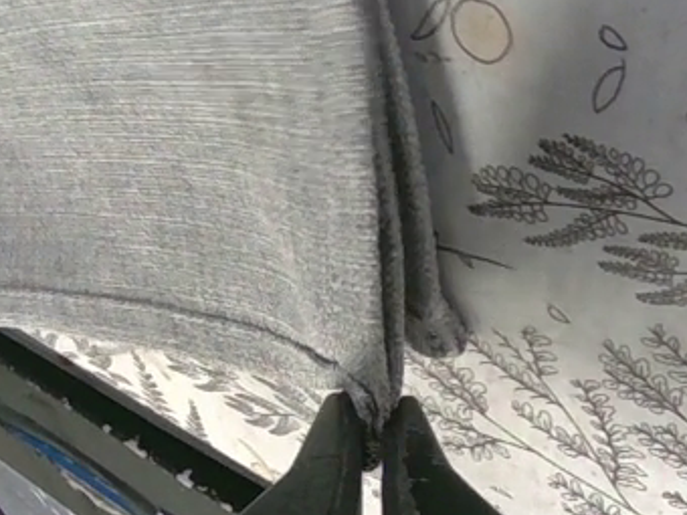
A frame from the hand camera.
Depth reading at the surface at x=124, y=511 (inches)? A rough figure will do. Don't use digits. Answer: fifteen inches
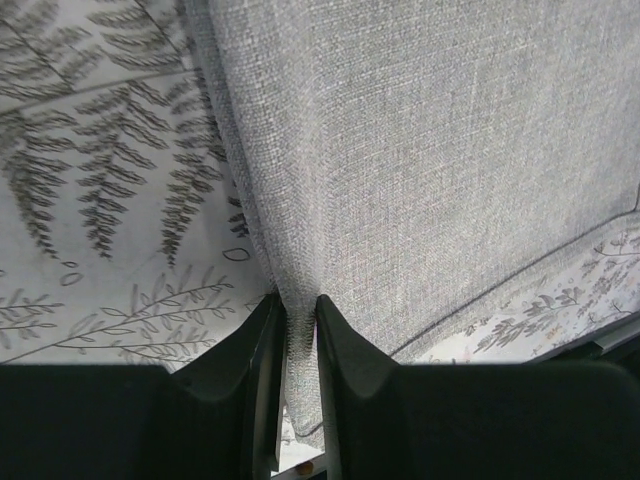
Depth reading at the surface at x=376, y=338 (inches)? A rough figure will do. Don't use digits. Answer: eight inches
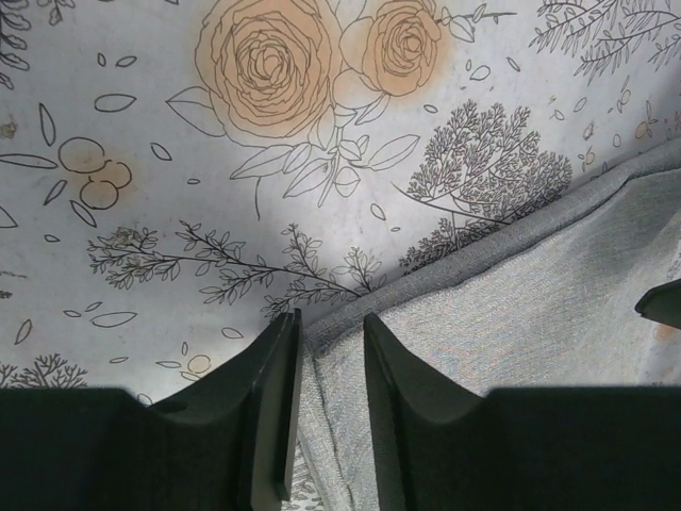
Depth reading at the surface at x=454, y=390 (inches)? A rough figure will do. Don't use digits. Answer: three inches
